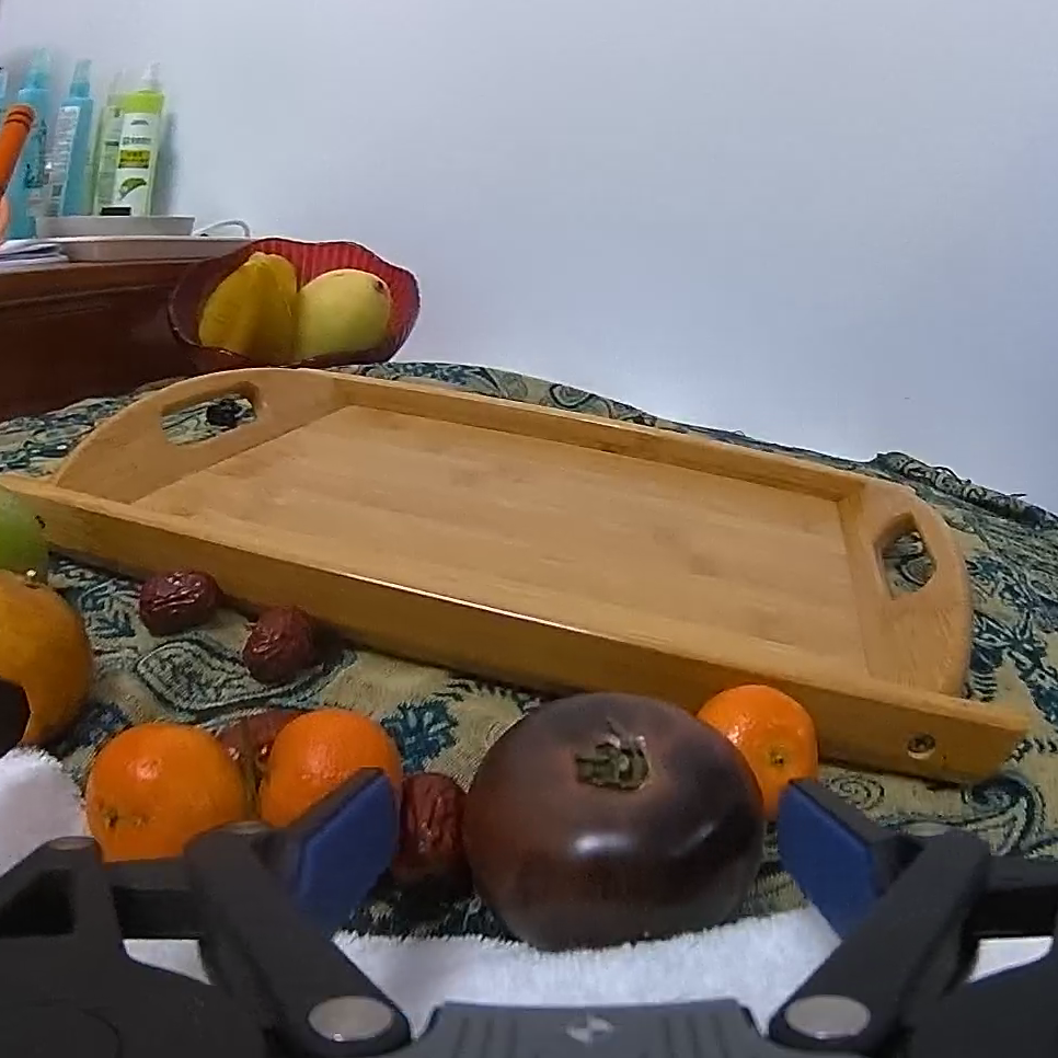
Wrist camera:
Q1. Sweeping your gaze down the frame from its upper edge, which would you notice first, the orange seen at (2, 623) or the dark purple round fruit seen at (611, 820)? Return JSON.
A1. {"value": "the orange"}

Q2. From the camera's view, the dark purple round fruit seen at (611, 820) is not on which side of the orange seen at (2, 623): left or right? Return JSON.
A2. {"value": "left"}

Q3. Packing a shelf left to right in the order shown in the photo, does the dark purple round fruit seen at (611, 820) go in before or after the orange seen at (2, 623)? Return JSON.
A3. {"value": "after"}

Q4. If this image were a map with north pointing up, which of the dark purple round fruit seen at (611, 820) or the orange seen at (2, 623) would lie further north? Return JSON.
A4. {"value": "the orange"}

